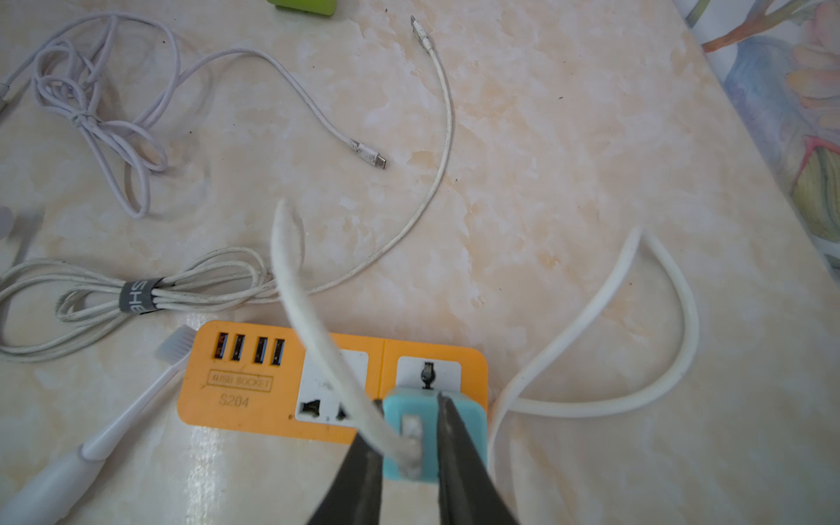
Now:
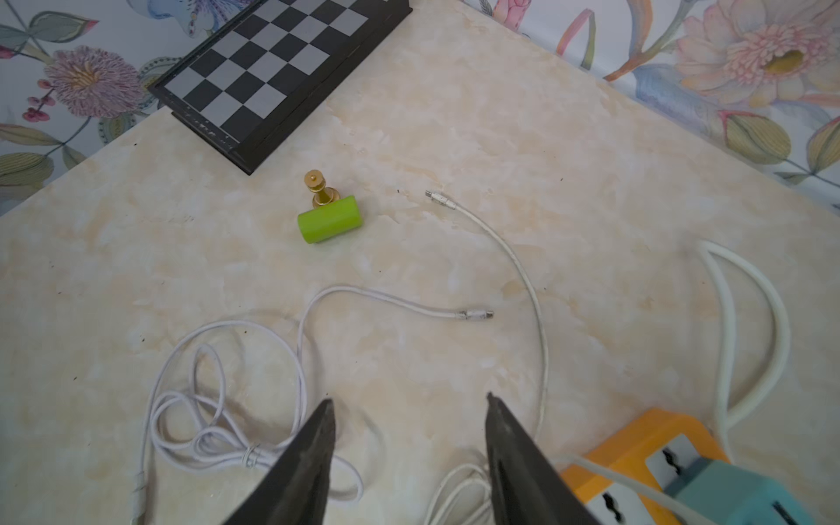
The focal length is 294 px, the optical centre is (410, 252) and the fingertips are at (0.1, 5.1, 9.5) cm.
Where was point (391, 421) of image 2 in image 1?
[225, 188]
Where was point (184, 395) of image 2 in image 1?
[75, 50]
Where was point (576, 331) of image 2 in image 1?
[455, 235]
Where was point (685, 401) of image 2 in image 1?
[511, 366]
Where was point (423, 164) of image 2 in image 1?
[431, 3]
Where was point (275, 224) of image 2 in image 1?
out of view
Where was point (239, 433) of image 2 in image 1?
[92, 104]
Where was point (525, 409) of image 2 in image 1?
[349, 261]
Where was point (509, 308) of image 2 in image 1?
[406, 173]
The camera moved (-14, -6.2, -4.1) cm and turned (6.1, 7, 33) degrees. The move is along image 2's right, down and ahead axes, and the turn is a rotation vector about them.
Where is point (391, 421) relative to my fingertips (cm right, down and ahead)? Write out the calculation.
In image 1: (225, 188)
Lens distortion: small
With the camera's turn undone = (225, 188) rotated by (-6.1, -7, -33) degrees = (175, 346)
Disparity in x = 175 - 391 = -216 px
Pixels from centre = 175 - 410 = -235 px
Depth = (focal length × move right - pixels from centre × move ahead) / disparity = (294 × (-14) - (-235) × (-4.1)) / (-216) = (-4116 - 963.5) / (-216) = -5079.5 / (-216) = 23.5 cm
Right of the camera ≈ -1.5 cm
Down from the camera ≈ 12.7 cm
Offset = (right, down, depth) - fingertips = (-1.5, 12.7, 23.5) - (0.1, 5.1, 9.5) = (-1.6, 7.6, 14.0) cm
If I closed now, would that point be between the fingertips? no
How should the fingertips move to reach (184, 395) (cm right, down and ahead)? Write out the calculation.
In image 1: (75, 50)
Lens distortion: small
With the camera's turn undone = (75, 50) rotated by (-6.1, -7, -33) degrees = (-68, 310)
Disparity in x = -68 - 184 = -252 px
Pixels from centre = -68 - 410 = -478 px
Depth = (focal length × move right - pixels from centre × move ahead) / disparity = (294 × (-14) - (-478) × (-4.1)) / (-252) = (-4116 - 1959.8) / (-252) = -6075.8 / (-252) = 24.1 cm
Right of the camera ≈ -18.5 cm
Down from the camera ≈ 11.0 cm
Offset = (right, down, depth) - fingertips = (-18.5, 11.0, 24.1) - (0.1, 5.1, 9.5) = (-18.6, 5.9, 14.6) cm
If I closed now, would that point be between the fingertips? no
